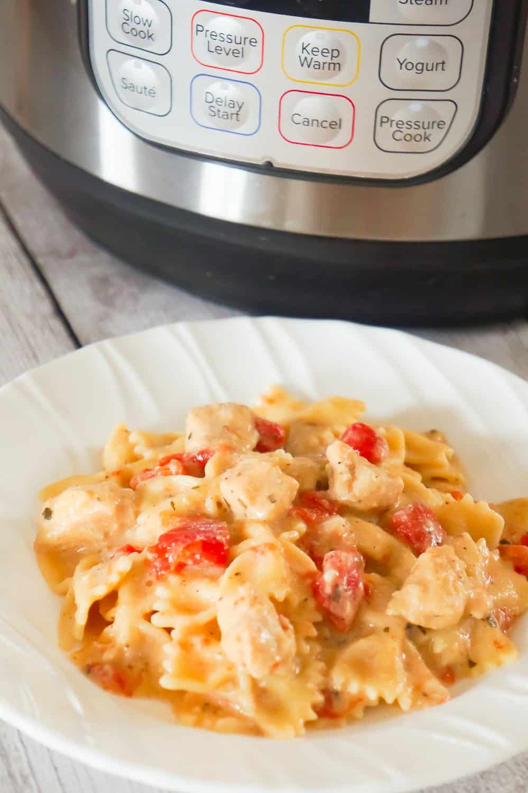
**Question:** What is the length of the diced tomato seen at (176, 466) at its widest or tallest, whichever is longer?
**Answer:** close to 0.029 meters

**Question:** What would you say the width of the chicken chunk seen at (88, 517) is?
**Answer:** 0.022 meters wide.

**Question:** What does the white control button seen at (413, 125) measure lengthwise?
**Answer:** It comes to about 0.029 meters.

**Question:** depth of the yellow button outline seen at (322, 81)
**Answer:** Its depth is about 0.513 meters.

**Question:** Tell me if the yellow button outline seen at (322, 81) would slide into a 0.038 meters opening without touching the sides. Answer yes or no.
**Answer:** yes

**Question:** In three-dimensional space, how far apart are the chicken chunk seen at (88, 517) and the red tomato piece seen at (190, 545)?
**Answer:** I'd say 0.041 meters.

